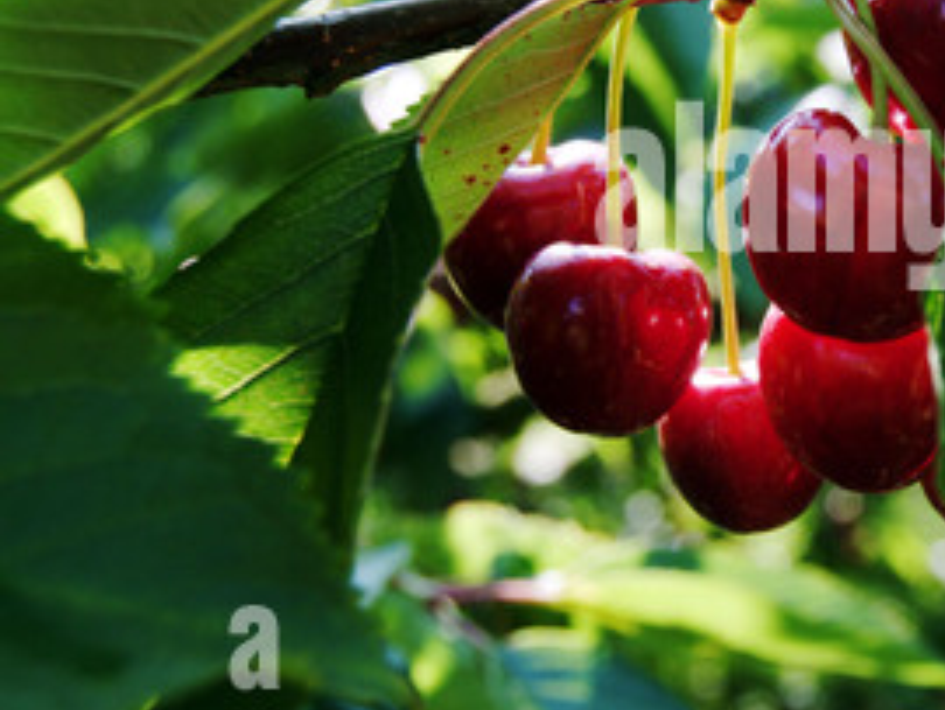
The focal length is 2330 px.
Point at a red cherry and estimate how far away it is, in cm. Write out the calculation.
Pixel: (841, 225)
Edge pixels: (806, 110), (880, 337)
Apparent size = sqrt((880 - 806)^2 + (337 - 110)^2) = 239 px
True size: about 2.4 cm
Distance = focal length * true size / apparent size = 2330 * 2.4 / 239 = 23.4 cm
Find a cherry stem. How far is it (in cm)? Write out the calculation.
Pixel: (722, 183)
Edge pixels: (722, 1), (736, 375)
Apparent size = sqrt((736 - 722)^2 + (375 - 1)^2) = 374 px
True size: about 4.2 cm
Distance = focal length * true size / apparent size = 2330 * 4.2 / 374 = 26.2 cm
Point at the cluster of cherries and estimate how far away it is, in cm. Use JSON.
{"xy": [817, 246], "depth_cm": 23.1}
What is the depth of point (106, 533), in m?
0.178
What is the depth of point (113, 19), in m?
0.214
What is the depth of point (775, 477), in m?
0.270
